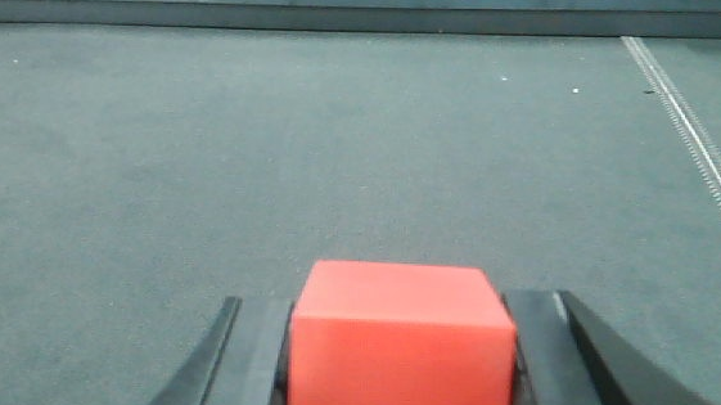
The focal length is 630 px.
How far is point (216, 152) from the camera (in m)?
0.693
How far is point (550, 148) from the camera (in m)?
0.687
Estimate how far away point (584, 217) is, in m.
0.577
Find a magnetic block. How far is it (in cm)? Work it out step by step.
Pixel: (402, 349)
Endpoints: (289, 377), (510, 377)
Size in the image = 510 − 289 = 221 px
Actual size ≈ 3.1 cm
Depth = focal length × actual size ÷ size in the image = 630 × 3.1 ÷ 221 = 8.8 cm
